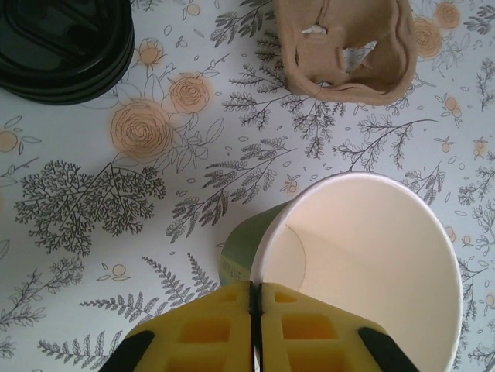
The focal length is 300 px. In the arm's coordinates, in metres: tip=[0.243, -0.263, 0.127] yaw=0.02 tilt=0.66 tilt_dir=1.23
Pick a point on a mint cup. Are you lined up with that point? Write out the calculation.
Mint cup: at (356, 243)
Going straight down, the gripper lands at: (210, 265)
Offset right in the picture: about 0.065 m
Offset up in the picture: about 0.015 m
Picture right, in the arm's axes = (cos(yaw), sin(yaw)) = (cos(0.02), sin(0.02)) = (1.000, 0.020)
Picture up, in the arm's axes = (-sin(yaw), cos(yaw)) = (-0.020, 1.000)
Move = offset right * picture right + offset up * picture up = 0.065 * (1.000, 0.020) + 0.015 * (-0.020, 1.000) = (0.065, 0.016) m
Target = tip + move = (0.243, -0.263) + (0.065, 0.016) = (0.308, -0.247) m
Length of the move = sqrt(0.065^2 + 0.016^2) = 0.067 m
Lined up (within 0.02 m)? 0.067 >= 0.02, so no
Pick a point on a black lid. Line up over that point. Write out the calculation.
Black lid: at (67, 49)
Going straight down, the gripper lands at: (210, 265)
Offset right in the picture: about -0.087 m
Offset up in the picture: about 0.126 m
Picture right, in the arm's axes = (cos(yaw), sin(yaw)) = (cos(0.02), sin(0.02)) = (1.000, 0.020)
Picture up, in the arm's axes = (-sin(yaw), cos(yaw)) = (-0.020, 1.000)
Move = offset right * picture right + offset up * picture up = -0.087 * (1.000, 0.020) + 0.126 * (-0.020, 1.000) = (-0.090, 0.124) m
Target = tip + move = (0.243, -0.263) + (-0.090, 0.124) = (0.153, -0.139) m
Length of the move = sqrt((-0.090)^2 + 0.124^2) = 0.153 m
Lined up before moving (within 0.02 m)? 0.153 >= 0.02, so no
